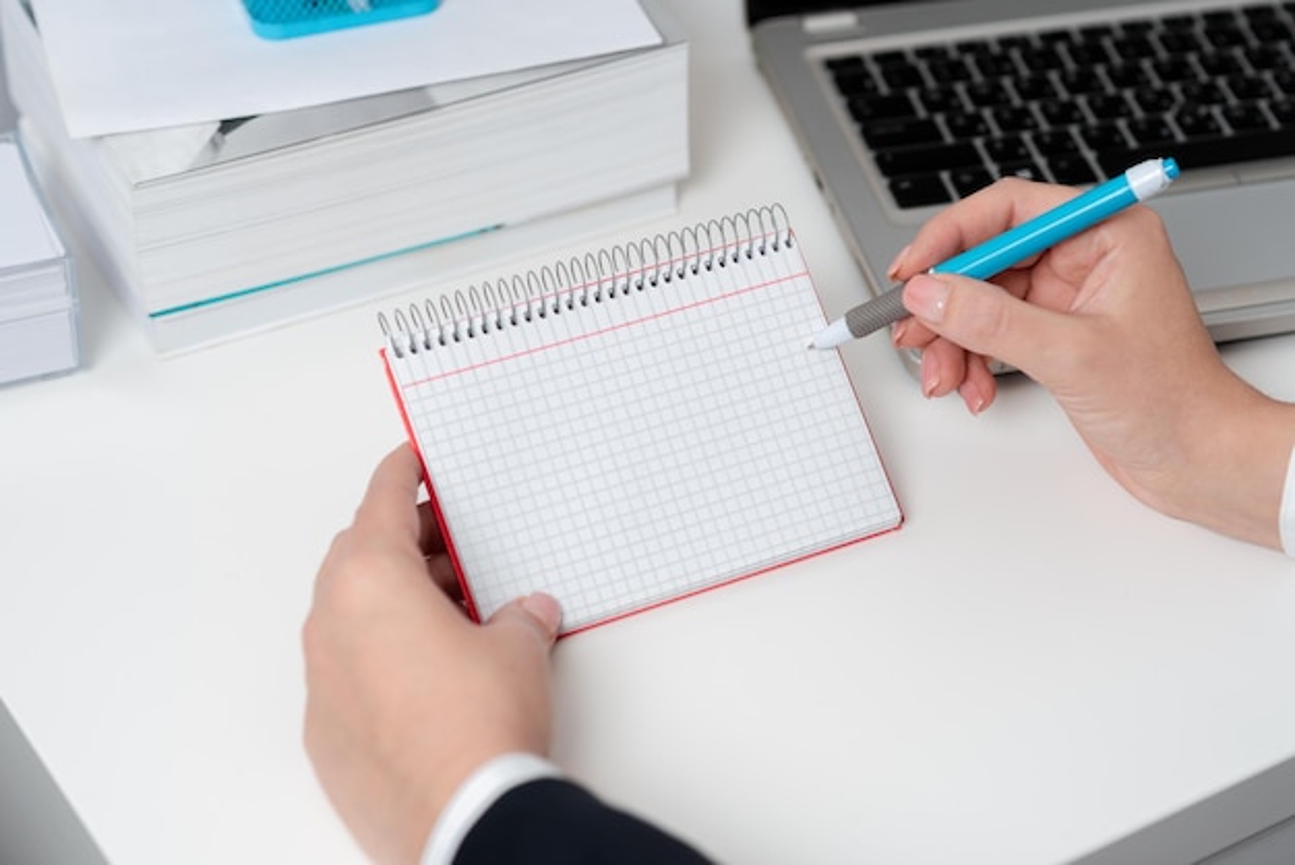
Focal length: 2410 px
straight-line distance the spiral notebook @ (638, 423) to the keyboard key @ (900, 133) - 19.3 cm
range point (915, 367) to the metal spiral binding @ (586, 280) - 11.8 cm
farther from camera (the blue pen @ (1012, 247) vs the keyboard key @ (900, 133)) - The keyboard key
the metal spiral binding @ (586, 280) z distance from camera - 82.3 cm
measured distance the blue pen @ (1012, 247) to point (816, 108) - 16.0 cm
